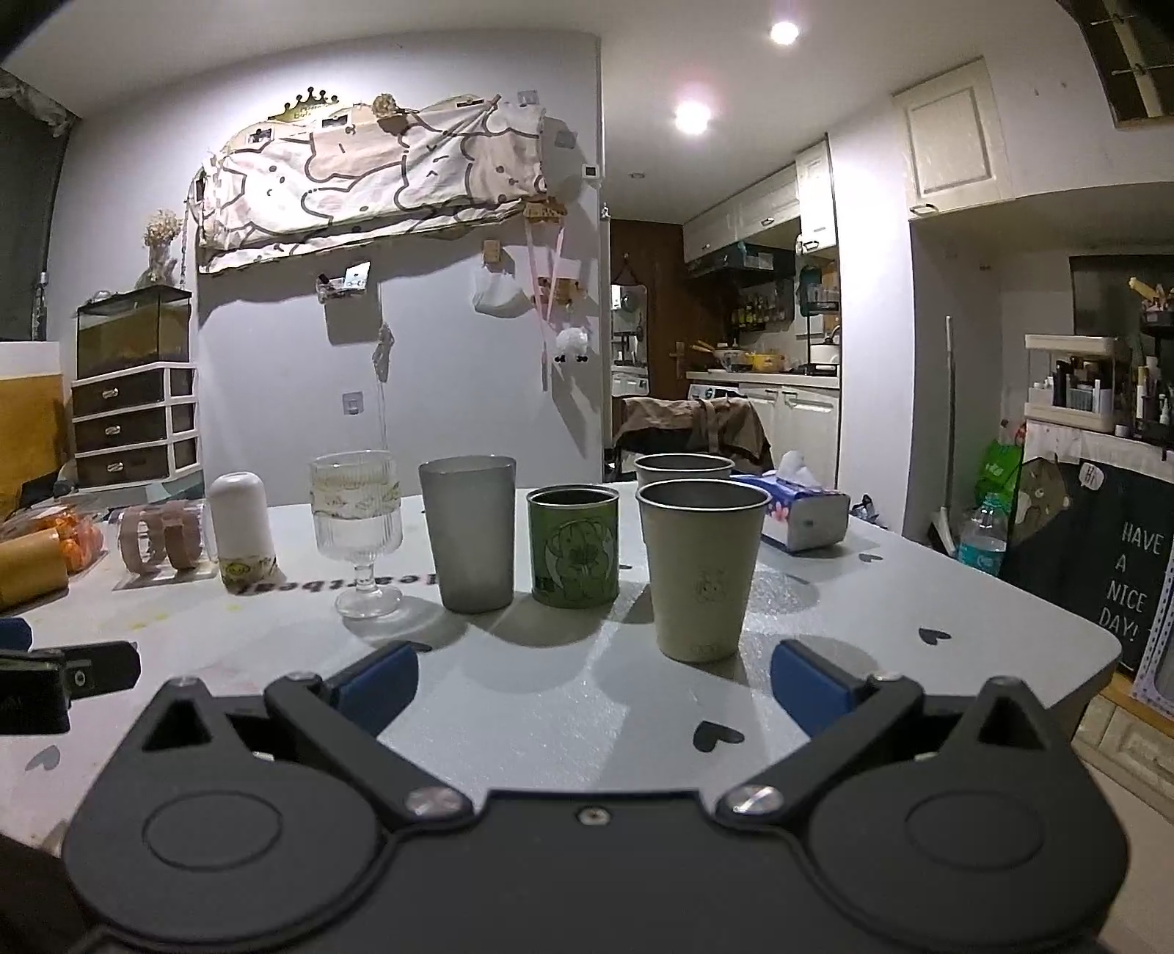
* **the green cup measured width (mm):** 66
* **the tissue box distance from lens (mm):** 511
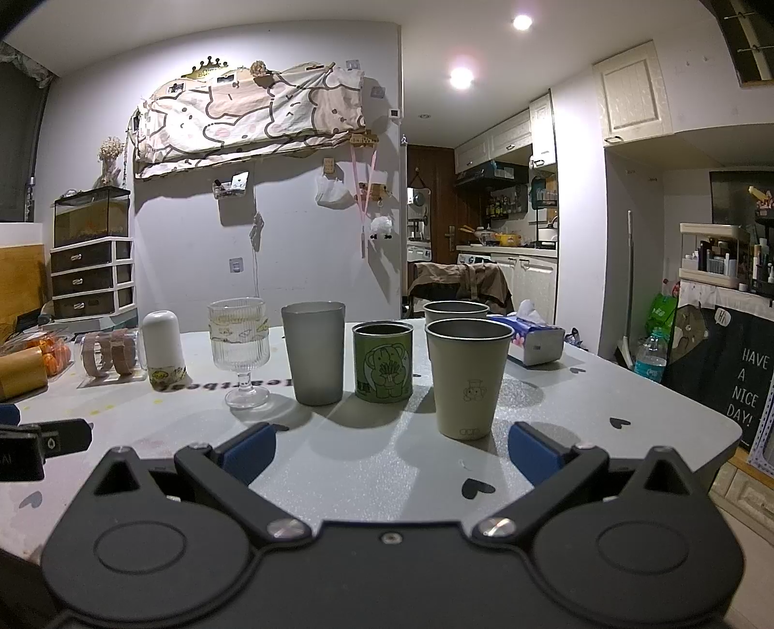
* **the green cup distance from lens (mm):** 400
